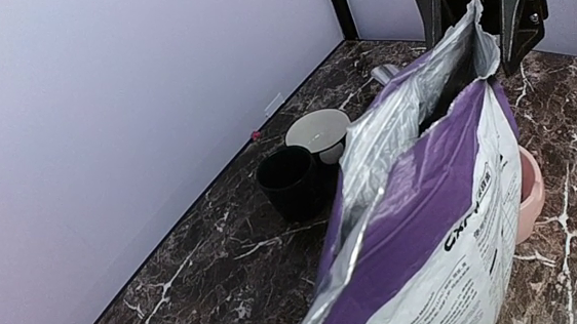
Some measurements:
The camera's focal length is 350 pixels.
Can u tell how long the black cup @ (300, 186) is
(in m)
About 0.114 meters.
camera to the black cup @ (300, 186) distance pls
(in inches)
Estimated at 18.9 inches.
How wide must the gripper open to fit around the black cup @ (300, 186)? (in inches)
It measures about 3.0 inches.
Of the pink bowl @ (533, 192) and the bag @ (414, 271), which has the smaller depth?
I'd say the bag.
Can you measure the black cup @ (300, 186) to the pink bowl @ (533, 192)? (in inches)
About 12.1 inches, straight-line.
